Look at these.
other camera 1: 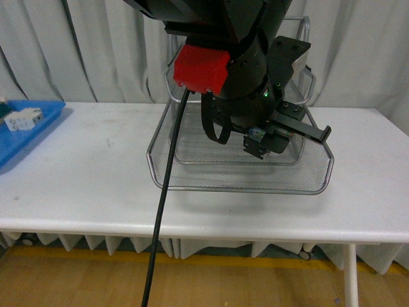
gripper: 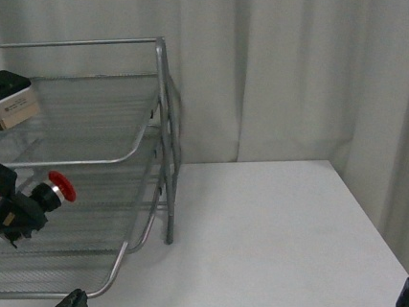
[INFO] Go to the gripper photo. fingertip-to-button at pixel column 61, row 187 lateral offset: left: 0.156 meters
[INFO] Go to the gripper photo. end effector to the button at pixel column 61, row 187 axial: 0.290 meters
